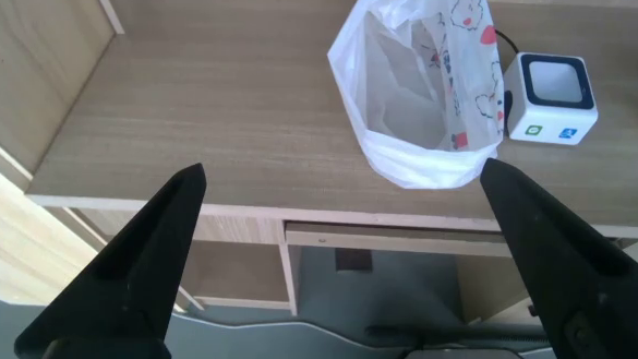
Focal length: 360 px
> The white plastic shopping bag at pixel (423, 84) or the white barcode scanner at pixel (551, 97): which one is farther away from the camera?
the white plastic shopping bag
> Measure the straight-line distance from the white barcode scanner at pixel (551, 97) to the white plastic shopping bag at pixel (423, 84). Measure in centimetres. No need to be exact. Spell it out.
sixteen centimetres
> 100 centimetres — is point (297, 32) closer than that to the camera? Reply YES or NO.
YES
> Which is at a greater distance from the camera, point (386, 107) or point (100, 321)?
point (386, 107)
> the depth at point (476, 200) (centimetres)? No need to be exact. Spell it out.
forty-five centimetres
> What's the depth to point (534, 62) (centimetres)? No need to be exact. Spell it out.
fifty centimetres
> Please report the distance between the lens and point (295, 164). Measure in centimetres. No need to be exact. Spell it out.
forty-six centimetres
